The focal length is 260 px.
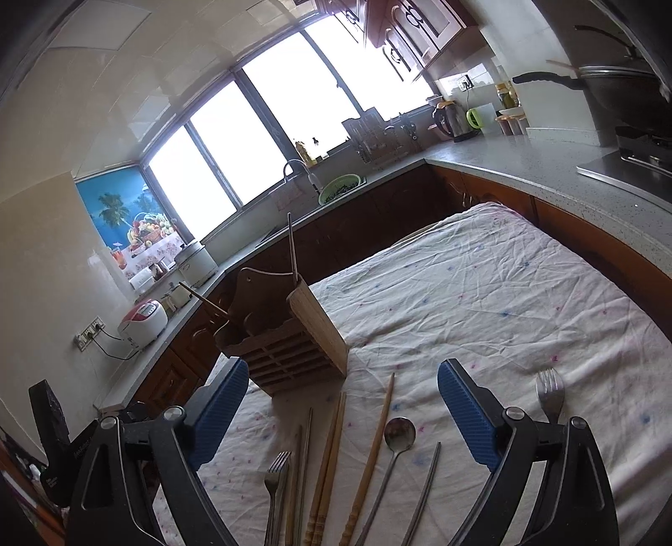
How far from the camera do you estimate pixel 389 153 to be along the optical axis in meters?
1.527

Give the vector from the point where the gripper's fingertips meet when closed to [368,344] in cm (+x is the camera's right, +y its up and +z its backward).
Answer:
(3.9, -4.6, -24.6)

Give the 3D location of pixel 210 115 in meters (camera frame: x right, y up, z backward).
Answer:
(-1.184, 1.561, -1.723)

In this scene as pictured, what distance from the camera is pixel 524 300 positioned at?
267mm

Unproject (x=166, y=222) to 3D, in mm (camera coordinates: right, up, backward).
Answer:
(-1717, 649, -2067)

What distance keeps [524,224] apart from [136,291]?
208.2cm

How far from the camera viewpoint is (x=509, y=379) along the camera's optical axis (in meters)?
0.206

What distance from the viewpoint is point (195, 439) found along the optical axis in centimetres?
6.0

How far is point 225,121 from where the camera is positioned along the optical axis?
5.785 ft

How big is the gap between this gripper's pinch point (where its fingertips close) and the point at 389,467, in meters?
0.158

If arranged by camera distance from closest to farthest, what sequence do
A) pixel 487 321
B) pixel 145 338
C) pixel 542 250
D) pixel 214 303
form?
pixel 487 321 → pixel 542 250 → pixel 145 338 → pixel 214 303

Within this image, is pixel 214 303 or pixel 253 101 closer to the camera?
pixel 214 303

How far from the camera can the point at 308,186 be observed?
1827 millimetres

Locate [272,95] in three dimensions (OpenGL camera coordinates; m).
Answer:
(-0.570, 1.595, -1.655)

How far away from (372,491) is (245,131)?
94.35 inches

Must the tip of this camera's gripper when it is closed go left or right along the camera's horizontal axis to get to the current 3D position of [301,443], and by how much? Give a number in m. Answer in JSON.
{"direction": "left", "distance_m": 0.050}

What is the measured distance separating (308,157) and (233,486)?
193.1 cm

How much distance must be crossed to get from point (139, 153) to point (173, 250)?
115.0 centimetres

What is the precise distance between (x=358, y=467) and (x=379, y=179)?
4.320 ft

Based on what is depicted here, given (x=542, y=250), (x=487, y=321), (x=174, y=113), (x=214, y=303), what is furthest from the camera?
(x=174, y=113)

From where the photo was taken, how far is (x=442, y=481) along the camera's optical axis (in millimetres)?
164

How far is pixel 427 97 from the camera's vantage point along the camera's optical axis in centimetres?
146.4

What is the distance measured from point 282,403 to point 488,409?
346mm

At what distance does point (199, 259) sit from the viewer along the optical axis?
167.0 cm

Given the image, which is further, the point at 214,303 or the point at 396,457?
the point at 214,303

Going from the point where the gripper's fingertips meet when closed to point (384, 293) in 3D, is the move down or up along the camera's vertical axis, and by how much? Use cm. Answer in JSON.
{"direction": "up", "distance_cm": 2.7}

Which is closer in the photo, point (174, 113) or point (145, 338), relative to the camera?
point (145, 338)
